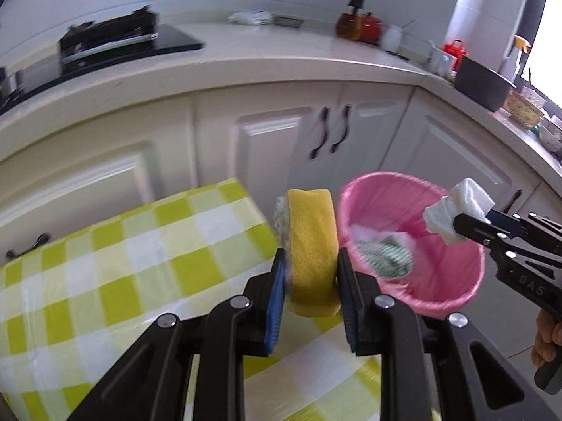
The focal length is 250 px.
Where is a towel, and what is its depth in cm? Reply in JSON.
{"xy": [457, 209], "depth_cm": 18.6}
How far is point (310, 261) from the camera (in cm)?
11.2
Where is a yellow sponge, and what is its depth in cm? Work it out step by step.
Location: (314, 241)
Edges: (289, 253), (338, 253)
Size in the image = 338 - 289 = 49 px
True size ≈ 2.3 cm
Distance from the camera = focal length · true size / size in the image = 250 · 2.3 / 49 = 11.7 cm
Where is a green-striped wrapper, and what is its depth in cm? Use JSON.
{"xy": [387, 257], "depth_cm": 31.9}
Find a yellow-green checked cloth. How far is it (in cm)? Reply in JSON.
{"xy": [115, 272], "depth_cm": 22.6}
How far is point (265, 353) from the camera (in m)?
0.065
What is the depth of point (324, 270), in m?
0.111
